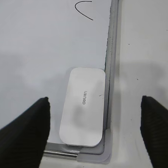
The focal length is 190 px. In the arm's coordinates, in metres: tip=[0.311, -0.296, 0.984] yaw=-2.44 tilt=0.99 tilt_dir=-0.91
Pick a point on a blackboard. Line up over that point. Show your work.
Blackboard: pixel (110, 43)
Going straight down, the gripper lands at: (86, 151)
Offset right in the image ≈ 0.052 m
Offset up in the image ≈ 0.222 m
Image right, in the arm's axes = (cos(yaw), sin(yaw)) = (cos(-2.44), sin(-2.44)) = (-0.764, -0.645)
Image up, in the arm's axes = (-sin(yaw), cos(yaw)) = (0.645, -0.764)
Move = offset right × image right + offset up × image up = 0.052 × (-0.764, -0.645) + 0.222 × (0.645, -0.764) = (0.103, -0.203) m
Target = tip + move = (0.311, -0.296) + (0.103, -0.203) = (0.414, -0.499) m
Length of the move = √(0.103² + (-0.203)²) = 0.228 m
Lined up before the move (within 0.02 m)? 0.228 ≥ 0.02, so no
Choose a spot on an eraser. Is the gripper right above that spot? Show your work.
Eraser: pixel (82, 112)
Going straight down, the gripper lands at: (86, 151)
Offset right in the image ≈ -0.008 m
Offset up in the image ≈ 0.050 m
Image right, in the arm's axes = (cos(yaw), sin(yaw)) = (cos(-2.44), sin(-2.44)) = (-0.764, -0.645)
Image up, in the arm's axes = (-sin(yaw), cos(yaw)) = (0.645, -0.764)
Move = offset right × image right + offset up × image up = -0.008 × (-0.764, -0.645) + 0.050 × (0.645, -0.764) = (0.038, -0.033) m
Target = tip + move = (0.311, -0.296) + (0.038, -0.033) = (0.349, -0.329) m
Length of the move = √(0.038² + (-0.033)²) = 0.050 m
Lined up (within 0.02 m)? 0.050 ≥ 0.02, so no
